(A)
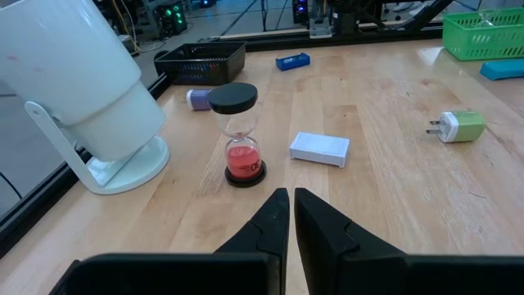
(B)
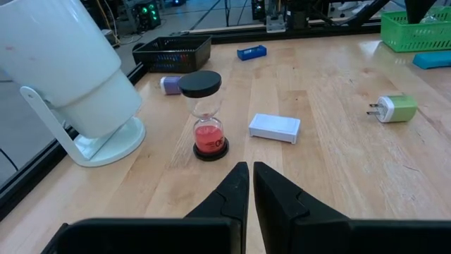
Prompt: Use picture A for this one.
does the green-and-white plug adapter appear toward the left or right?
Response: right

